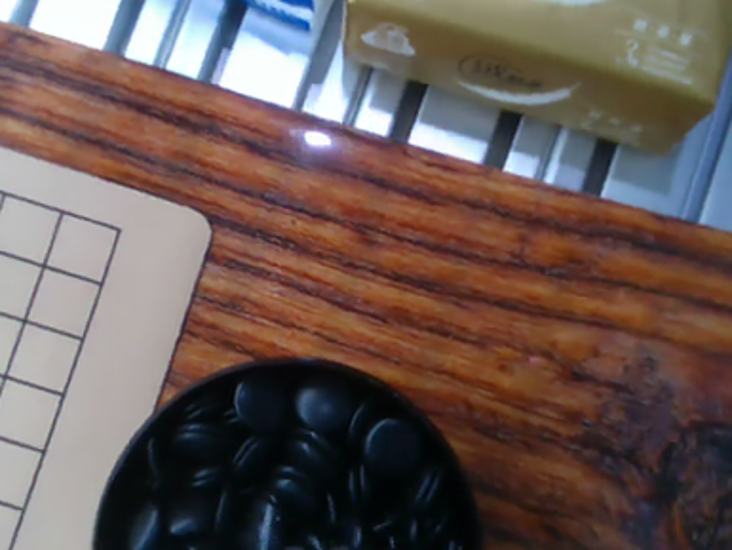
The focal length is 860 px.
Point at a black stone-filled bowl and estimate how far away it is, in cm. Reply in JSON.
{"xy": [291, 457], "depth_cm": 29.1}
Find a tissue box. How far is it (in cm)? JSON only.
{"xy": [603, 61], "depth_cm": 29.2}
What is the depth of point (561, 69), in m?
0.300
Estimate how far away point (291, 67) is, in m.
0.349
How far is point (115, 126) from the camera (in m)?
0.344
